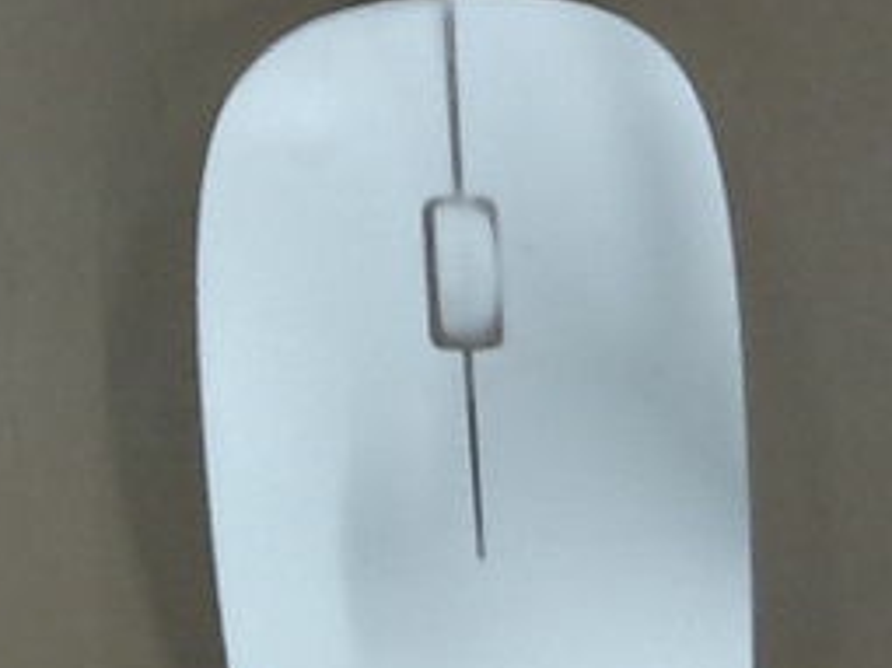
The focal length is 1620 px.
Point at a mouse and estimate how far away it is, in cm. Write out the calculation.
Pixel: (473, 320)
Endpoints: (207, 473), (745, 443)
Apparent span = sqrt((745 - 207)^2 + (473 - 443)^2) = 539 px
Physical span ≈ 5.8 cm
Depth = focal length * physical span / apparent span = 1620 * 5.8 / 539 = 17.4 cm
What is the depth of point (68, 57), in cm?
18.5
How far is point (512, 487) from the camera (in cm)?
17.2
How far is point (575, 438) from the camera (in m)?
0.171
